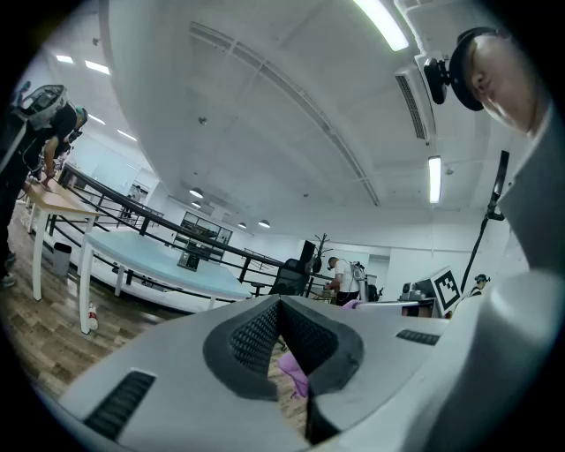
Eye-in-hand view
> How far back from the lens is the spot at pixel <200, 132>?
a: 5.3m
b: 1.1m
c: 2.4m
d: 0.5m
c
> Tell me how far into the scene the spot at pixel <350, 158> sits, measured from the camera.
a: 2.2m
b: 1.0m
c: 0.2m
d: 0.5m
a
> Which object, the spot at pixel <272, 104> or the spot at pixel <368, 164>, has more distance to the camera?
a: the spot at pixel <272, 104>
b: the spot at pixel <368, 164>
b
